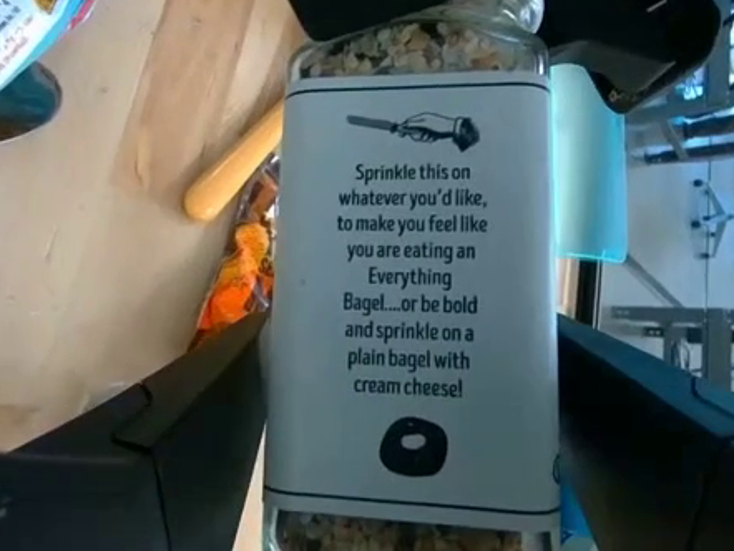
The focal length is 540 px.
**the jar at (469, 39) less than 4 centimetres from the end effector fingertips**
no

